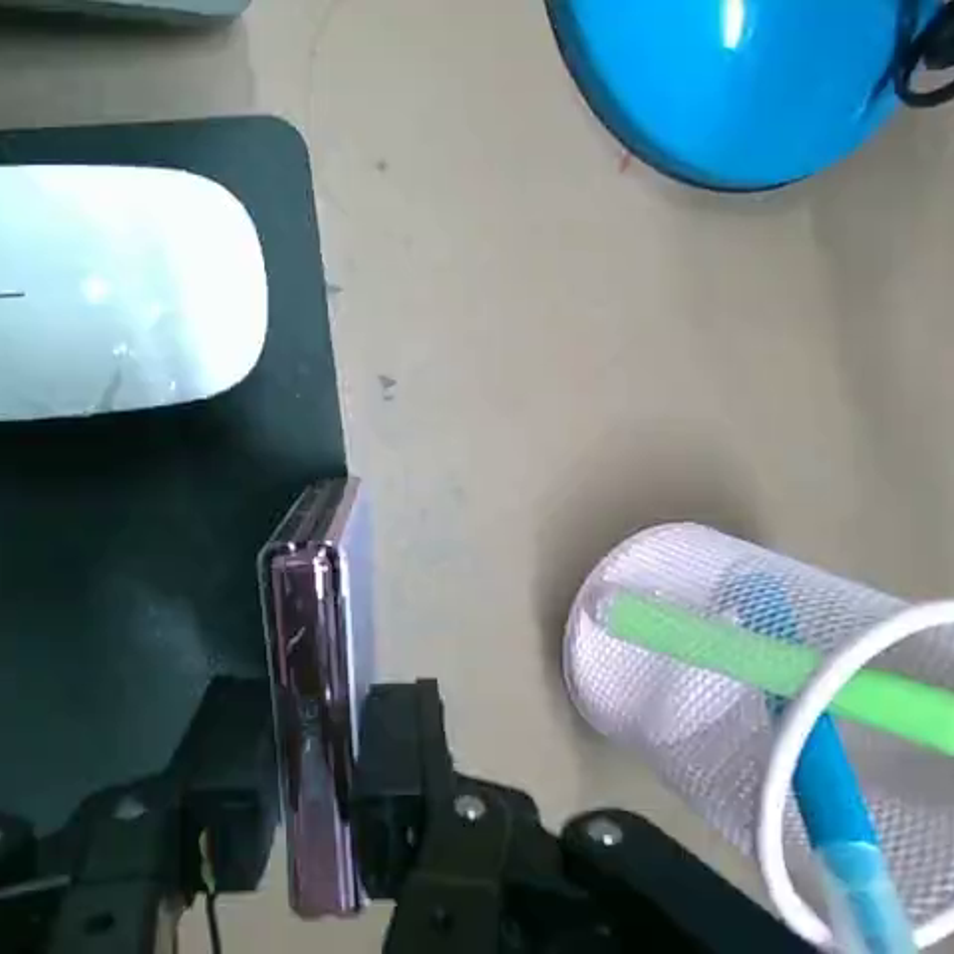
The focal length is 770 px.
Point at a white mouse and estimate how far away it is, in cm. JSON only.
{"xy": [16, 295], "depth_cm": 17.4}
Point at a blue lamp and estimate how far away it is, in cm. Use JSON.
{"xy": [766, 78], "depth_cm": 23.0}
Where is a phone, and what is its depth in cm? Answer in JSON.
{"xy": [311, 696], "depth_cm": 12.4}
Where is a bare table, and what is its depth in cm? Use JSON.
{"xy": [483, 398], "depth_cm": 23.6}
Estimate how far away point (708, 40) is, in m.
0.224
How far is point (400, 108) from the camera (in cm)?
21.4
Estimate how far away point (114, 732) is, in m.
0.223
